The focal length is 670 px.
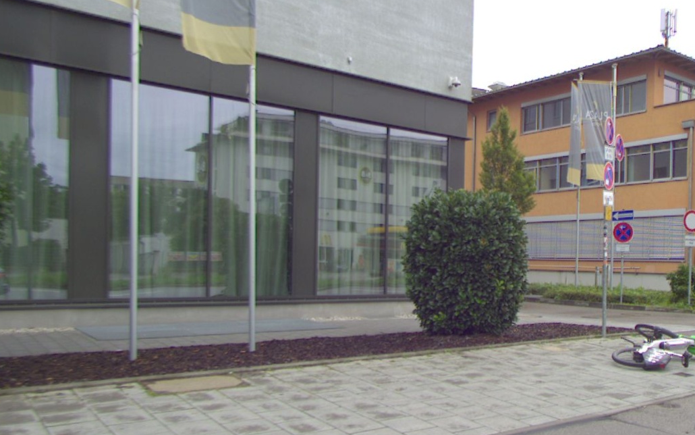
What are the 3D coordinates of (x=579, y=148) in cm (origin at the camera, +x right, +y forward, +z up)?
(730, 2035, 213)

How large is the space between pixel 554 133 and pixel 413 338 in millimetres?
25468

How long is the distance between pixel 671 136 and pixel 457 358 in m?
23.5

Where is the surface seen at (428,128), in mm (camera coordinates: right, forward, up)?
(1886, 15355, 1962)

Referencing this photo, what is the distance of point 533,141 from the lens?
1344 inches

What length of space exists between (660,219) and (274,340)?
2288 cm

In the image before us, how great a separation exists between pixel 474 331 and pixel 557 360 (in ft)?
7.46

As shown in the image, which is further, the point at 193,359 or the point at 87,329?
the point at 87,329

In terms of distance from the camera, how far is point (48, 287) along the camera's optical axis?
1155 cm

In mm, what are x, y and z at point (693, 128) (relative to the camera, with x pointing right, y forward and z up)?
(14291, 26185, 3610)

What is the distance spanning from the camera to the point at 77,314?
11544mm

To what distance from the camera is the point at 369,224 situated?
14813 millimetres

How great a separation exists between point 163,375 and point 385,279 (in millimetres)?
8400

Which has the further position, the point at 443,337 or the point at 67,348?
the point at 443,337

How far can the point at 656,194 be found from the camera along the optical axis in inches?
1083

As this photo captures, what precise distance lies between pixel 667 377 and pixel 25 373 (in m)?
6.60

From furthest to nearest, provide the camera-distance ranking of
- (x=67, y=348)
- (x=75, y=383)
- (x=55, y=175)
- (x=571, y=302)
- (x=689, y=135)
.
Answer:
(x=689, y=135)
(x=571, y=302)
(x=55, y=175)
(x=67, y=348)
(x=75, y=383)

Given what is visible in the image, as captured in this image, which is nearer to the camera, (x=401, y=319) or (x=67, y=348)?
(x=67, y=348)

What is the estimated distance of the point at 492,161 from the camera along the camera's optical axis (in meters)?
24.5

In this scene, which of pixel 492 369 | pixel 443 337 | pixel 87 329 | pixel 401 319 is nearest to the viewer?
pixel 492 369

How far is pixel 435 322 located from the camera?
10.2m

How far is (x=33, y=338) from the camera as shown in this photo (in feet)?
32.5

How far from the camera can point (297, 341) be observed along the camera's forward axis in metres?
9.63
